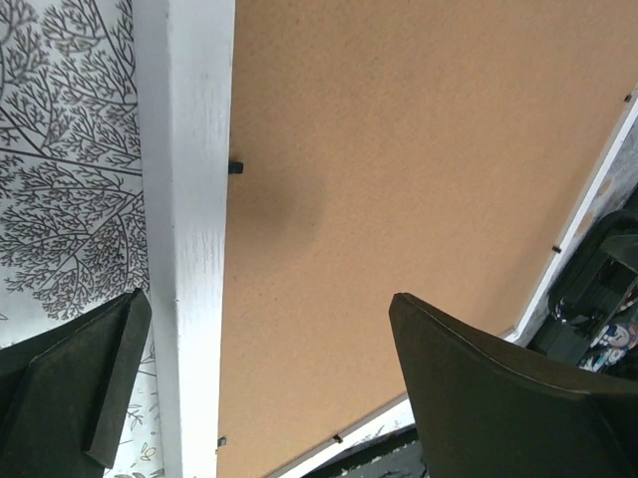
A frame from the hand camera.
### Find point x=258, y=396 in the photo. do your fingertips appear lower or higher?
higher

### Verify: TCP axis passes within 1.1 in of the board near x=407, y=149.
no

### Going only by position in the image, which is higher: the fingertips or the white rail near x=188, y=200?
the white rail near x=188, y=200

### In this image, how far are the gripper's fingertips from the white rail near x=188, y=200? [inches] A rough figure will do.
around 2 in

